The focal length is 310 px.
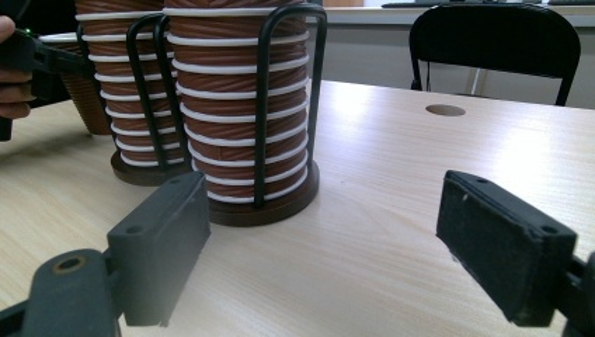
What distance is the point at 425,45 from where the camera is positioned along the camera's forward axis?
979mm

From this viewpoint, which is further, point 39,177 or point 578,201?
point 39,177

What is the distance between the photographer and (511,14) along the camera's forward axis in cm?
74.8

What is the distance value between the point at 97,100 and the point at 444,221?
366 mm

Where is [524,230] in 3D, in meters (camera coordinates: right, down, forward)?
(0.050, 0.014, 0.066)

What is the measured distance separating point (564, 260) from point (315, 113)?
17.8 cm

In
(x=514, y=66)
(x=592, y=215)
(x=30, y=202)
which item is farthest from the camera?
(x=514, y=66)

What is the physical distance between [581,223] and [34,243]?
1.185 ft

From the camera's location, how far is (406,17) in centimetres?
139.2

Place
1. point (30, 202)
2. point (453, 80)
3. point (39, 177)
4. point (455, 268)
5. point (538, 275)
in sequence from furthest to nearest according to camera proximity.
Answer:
1. point (453, 80)
2. point (39, 177)
3. point (30, 202)
4. point (455, 268)
5. point (538, 275)

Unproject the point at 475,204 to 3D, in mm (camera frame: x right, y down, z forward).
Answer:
(48, 10, 81)

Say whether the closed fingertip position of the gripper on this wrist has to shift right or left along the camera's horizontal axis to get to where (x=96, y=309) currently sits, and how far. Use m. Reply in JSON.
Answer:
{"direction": "left", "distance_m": 0.041}

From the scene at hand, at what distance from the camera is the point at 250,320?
0.147 m

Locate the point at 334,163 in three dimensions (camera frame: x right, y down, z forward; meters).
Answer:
(0.035, -0.004, 0.285)

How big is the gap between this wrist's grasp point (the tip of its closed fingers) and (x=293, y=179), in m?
0.106

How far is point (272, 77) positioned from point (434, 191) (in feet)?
0.505

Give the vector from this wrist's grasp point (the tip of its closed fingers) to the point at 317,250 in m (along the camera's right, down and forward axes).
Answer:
(0.004, 0.044, 0.074)

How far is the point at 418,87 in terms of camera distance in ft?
3.733

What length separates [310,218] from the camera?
0.705ft

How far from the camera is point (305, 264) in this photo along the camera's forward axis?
17.7cm

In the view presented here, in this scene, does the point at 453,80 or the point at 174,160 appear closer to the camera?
the point at 174,160

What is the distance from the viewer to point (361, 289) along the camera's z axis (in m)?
0.160

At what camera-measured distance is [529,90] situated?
1.268 meters

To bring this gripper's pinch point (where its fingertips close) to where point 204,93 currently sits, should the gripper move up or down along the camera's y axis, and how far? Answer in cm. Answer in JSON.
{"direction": "up", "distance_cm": 4.9}

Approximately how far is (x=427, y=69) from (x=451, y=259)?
4.668 feet

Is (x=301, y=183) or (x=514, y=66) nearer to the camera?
(x=301, y=183)

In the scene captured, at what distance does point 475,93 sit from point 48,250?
157.6 centimetres
